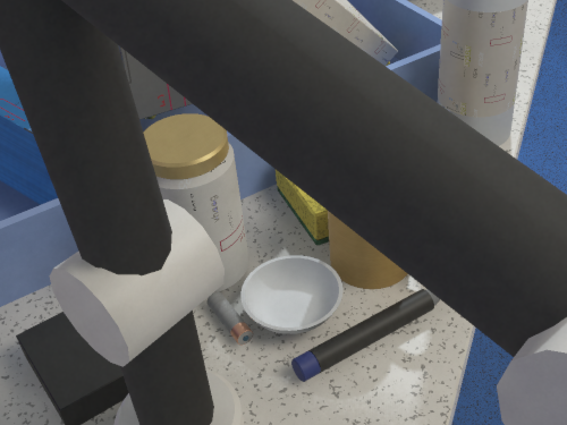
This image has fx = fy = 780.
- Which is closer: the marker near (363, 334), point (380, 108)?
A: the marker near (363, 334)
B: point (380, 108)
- B: point (380, 108)
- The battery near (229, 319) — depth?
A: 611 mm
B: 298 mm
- A: 611 mm
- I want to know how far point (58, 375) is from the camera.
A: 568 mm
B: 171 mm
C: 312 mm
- A: 568 mm
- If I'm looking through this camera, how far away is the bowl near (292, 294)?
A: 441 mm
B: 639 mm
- B: 639 mm
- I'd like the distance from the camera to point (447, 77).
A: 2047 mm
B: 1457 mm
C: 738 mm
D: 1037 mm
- C: 738 mm
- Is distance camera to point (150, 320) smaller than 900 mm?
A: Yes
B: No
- A: Yes
